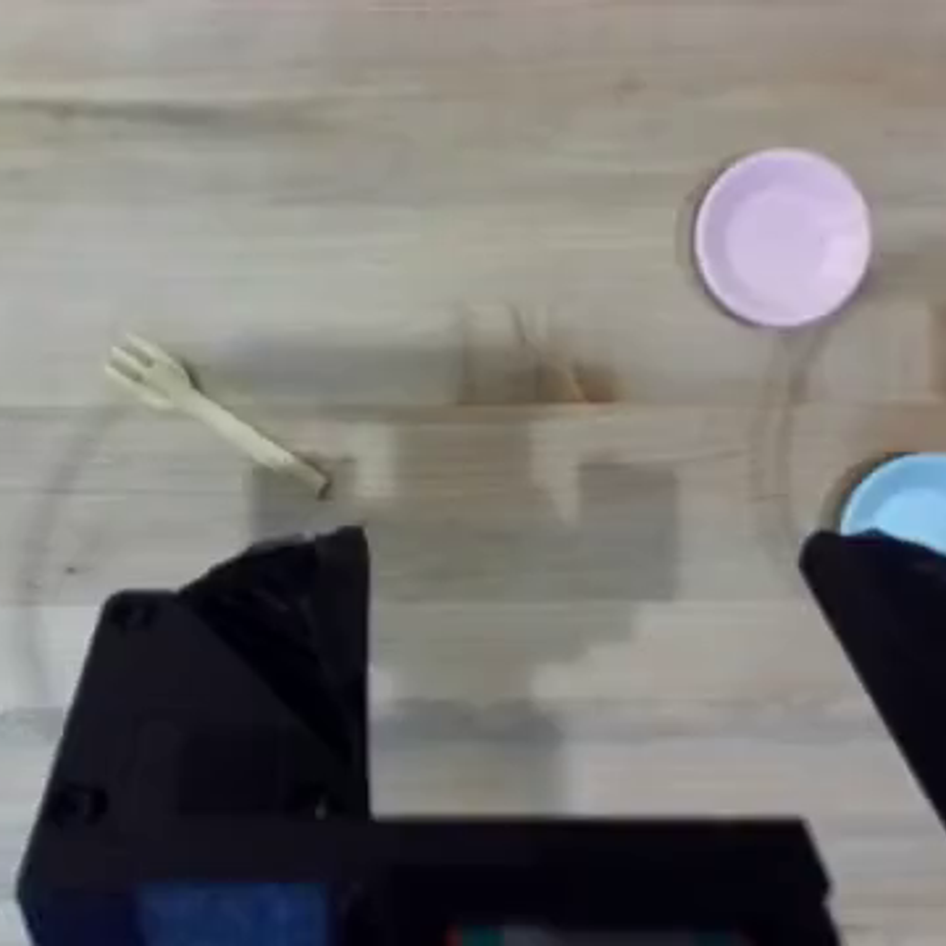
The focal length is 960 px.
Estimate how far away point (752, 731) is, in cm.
44.8
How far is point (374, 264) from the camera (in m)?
0.434
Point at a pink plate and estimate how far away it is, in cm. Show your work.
Position in the image: (784, 237)
Edges: (695, 239), (871, 239)
Size in the image = 871 - 695 = 176 px
Real size: about 8.0 cm
Distance from the camera = focal length * real size / size in the image = 960 * 8.0 / 176 = 43.6 cm
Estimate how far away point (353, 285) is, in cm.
43.4
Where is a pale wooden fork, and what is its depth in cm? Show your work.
Position in the image: (143, 369)
Edges: (114, 347), (284, 474)
Size in the image = sqrt((284 - 114)^2 + (474 - 347)^2) = 212 px
Real size: about 9.6 cm
Distance from the camera = focal length * real size / size in the image = 960 * 9.6 / 212 = 43.5 cm
